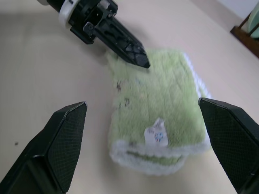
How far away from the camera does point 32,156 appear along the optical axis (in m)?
0.055

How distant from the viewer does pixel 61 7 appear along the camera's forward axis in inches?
7.45

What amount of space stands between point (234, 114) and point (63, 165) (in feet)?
0.259

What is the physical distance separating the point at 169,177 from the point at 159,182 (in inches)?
0.43

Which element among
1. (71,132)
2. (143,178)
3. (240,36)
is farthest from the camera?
(240,36)

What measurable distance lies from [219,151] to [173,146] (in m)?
0.077

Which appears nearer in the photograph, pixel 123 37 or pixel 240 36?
pixel 123 37

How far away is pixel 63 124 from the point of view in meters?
0.069

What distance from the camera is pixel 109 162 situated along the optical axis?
0.491 feet

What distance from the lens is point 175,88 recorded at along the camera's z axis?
19.7 cm

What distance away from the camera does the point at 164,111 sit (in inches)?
6.82

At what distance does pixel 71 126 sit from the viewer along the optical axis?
7.7 cm

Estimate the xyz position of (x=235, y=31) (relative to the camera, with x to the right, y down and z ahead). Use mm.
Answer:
(303, -183, 442)

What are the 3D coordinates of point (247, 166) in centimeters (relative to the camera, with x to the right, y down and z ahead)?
(4.8, 2.8, 6.3)

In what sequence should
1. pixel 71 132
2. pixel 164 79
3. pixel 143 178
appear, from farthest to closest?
pixel 164 79, pixel 143 178, pixel 71 132

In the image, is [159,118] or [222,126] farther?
[159,118]

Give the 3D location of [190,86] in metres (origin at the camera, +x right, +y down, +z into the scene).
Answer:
(0.078, -0.012, 0.199)

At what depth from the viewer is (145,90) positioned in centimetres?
19.2

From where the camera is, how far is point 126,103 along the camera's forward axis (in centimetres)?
17.6

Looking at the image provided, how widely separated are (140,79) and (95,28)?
0.083 m

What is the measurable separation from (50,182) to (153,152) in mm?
108

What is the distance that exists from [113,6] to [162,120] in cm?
15.0
